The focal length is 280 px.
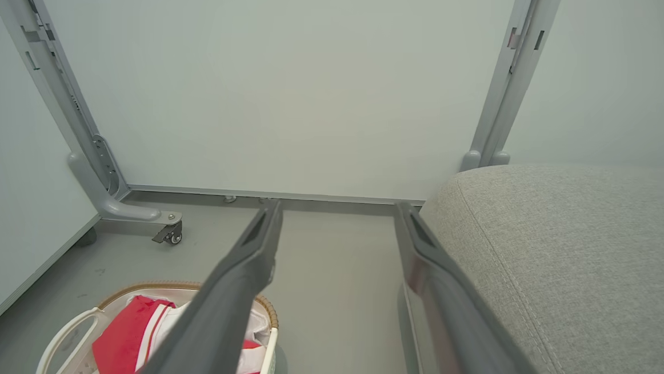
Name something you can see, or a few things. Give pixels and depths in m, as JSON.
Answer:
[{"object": "basket", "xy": [65, 346], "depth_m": 0.375}, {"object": "clothing", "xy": [122, 346], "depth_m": 0.387}]

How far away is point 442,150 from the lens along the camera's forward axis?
0.691 metres

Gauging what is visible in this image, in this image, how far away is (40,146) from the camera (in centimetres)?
54.3

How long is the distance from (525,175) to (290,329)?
48.8cm

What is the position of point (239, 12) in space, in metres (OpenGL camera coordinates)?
(-0.185, 0.350, -0.547)

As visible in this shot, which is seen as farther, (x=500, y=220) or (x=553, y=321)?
(x=500, y=220)

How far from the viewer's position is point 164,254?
0.707 metres

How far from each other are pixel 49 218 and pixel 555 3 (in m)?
1.116

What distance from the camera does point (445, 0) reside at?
51.8 centimetres

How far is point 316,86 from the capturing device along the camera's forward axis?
2.046 feet

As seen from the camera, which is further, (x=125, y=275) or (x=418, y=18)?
(x=125, y=275)

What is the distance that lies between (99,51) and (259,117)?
15.17 inches

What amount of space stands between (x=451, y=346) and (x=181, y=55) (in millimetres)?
724

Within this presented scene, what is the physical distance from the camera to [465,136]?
2.187 ft

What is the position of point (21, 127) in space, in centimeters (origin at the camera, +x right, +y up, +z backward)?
(-60.5, 11.6, -50.3)

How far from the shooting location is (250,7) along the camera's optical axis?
543 millimetres

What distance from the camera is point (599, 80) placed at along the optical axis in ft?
1.880

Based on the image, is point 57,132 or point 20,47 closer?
point 20,47
